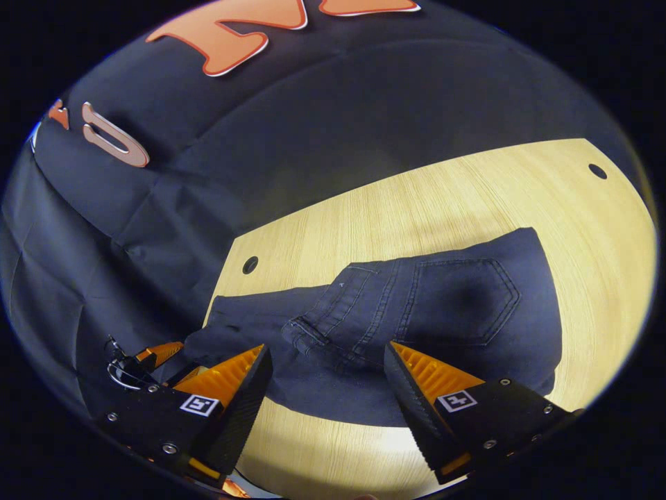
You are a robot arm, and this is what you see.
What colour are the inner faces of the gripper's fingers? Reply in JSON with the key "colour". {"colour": "orange"}
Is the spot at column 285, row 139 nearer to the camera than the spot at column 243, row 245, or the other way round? The spot at column 285, row 139
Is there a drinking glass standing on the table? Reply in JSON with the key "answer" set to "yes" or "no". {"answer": "no"}
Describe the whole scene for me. A wide, round fisheye view shows a pair of dark jeans lying on a light wood-grain table, with a back pocket facing up. Two gripper fingers with small black-and-white markers reach in from the bottom. Behind the table hangs a dark cloth backdrop with large orange and pinkish lettering.
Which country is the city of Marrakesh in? Morocco
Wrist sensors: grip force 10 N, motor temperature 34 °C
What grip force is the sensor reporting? The grip force reads 10 N.
